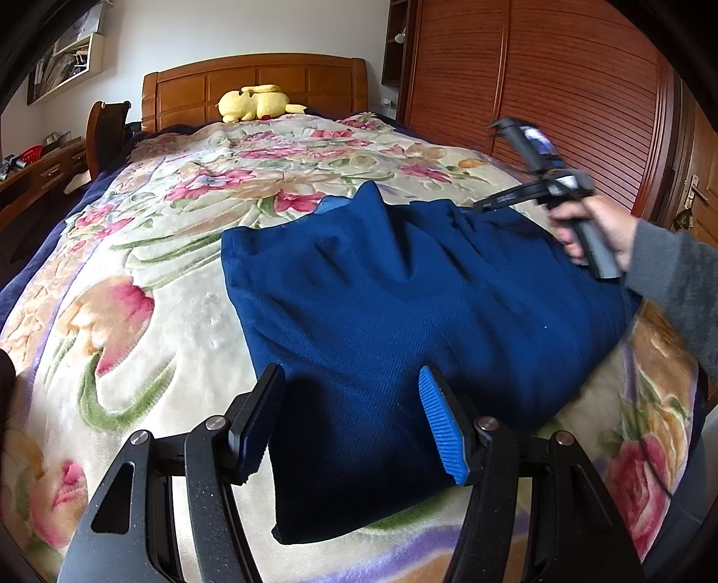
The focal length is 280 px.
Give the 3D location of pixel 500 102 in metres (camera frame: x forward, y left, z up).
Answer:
(0.742, -0.565, 0.760)

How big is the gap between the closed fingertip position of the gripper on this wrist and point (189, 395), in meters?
0.11

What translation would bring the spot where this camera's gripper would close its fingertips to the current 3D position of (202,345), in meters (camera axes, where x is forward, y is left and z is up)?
(0.049, 0.110, 0.002)

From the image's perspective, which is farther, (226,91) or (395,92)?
(395,92)

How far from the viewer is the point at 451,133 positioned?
1048 mm

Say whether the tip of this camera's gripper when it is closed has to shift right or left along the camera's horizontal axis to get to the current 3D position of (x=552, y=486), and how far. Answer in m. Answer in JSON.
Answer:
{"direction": "right", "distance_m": 0.053}

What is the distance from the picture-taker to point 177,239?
29.6 centimetres

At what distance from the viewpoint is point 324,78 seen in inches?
49.87

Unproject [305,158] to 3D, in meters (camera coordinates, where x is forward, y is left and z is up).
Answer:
(0.648, 0.124, 0.373)

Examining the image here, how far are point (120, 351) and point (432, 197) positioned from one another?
1.670 ft

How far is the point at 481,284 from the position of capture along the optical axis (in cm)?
20.4

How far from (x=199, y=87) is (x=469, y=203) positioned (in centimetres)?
153.1

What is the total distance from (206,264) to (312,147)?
68.0 centimetres

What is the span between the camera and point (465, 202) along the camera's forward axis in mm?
473

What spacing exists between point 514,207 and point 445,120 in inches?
33.67

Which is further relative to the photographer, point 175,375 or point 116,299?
point 116,299

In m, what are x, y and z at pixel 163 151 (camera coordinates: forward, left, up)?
(0.817, 0.783, 0.618)

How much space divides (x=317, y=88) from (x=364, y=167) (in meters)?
1.23

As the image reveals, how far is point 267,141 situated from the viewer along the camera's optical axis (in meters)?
0.86

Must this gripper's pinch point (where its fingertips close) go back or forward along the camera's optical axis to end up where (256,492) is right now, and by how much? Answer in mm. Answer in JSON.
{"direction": "back", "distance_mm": 20}

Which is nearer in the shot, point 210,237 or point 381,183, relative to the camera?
point 210,237

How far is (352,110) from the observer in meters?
1.44

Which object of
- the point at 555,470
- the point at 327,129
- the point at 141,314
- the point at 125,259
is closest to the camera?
the point at 555,470

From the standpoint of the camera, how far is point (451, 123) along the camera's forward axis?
1.03 meters

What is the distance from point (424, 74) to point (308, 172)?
3.743ft

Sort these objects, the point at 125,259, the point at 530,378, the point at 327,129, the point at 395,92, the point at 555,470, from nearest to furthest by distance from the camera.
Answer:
the point at 555,470 < the point at 530,378 < the point at 125,259 < the point at 327,129 < the point at 395,92

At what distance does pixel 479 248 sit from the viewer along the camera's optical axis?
24.9 cm
